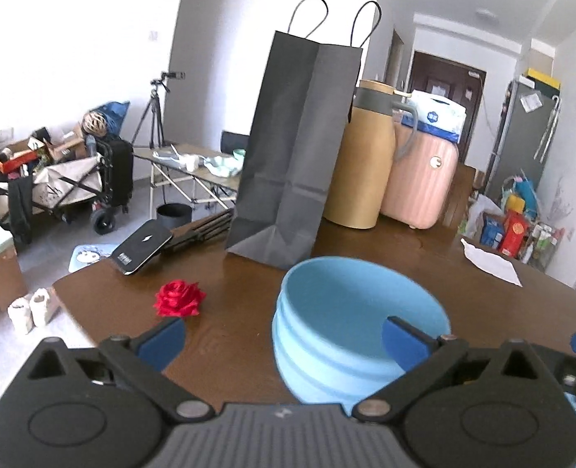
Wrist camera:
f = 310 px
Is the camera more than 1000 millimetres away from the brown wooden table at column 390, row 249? nope
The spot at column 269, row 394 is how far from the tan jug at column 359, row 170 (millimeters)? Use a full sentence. A string stretched from the tan jug at column 359, row 170 to the spot at column 269, row 394 would measure 473 millimetres.
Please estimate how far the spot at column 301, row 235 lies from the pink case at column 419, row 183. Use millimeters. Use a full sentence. Taking depth into account, the spot at column 301, row 235 and the pink case at column 419, row 183 are 394 millimetres apart.
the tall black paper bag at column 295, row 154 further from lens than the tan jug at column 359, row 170 nope
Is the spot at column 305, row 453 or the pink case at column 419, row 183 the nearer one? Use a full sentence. Between the spot at column 305, row 453 and the pink case at column 419, row 183, the one more in the foreground is the spot at column 305, row 453.
